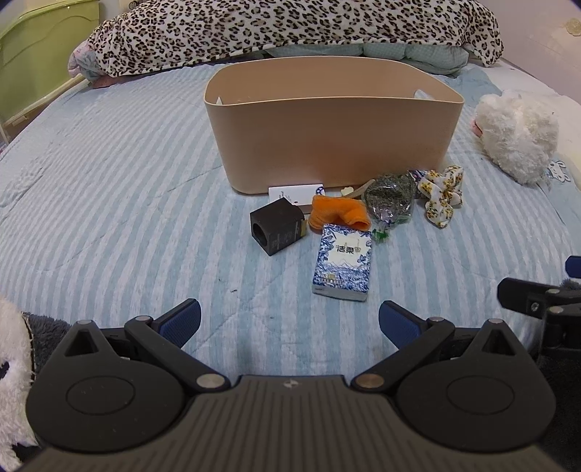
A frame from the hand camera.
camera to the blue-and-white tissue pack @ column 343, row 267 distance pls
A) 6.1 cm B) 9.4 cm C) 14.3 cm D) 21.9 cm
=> D
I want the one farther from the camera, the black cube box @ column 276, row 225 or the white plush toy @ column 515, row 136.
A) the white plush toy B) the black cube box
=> A
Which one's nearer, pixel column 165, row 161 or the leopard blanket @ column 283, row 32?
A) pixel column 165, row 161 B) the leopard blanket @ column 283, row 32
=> A
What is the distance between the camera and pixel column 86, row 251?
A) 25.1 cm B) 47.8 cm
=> A
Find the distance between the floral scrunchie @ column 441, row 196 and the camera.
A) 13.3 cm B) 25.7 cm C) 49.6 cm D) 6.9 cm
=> B
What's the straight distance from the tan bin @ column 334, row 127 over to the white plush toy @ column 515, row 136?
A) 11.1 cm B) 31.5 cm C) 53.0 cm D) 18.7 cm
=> B
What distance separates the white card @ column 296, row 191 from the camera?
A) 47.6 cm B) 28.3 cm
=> B
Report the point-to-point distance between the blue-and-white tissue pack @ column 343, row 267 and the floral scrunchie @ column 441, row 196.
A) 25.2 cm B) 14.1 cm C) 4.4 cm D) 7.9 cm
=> B
